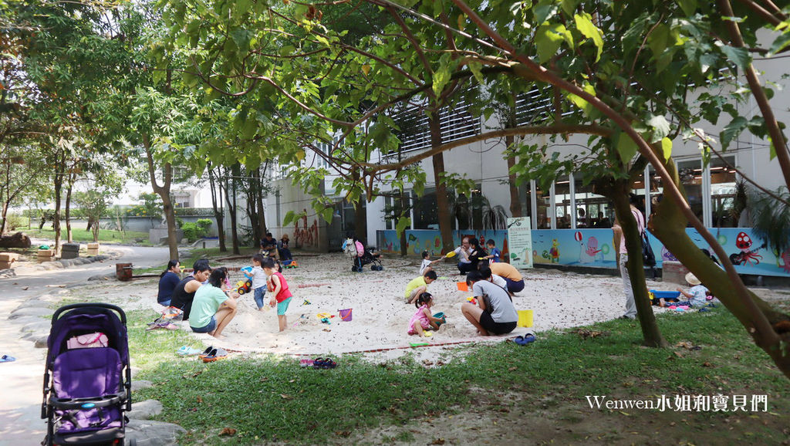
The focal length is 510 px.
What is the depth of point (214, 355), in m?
6.46
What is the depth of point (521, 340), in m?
6.75
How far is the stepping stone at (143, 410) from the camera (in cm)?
451.2
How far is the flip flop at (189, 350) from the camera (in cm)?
676.6
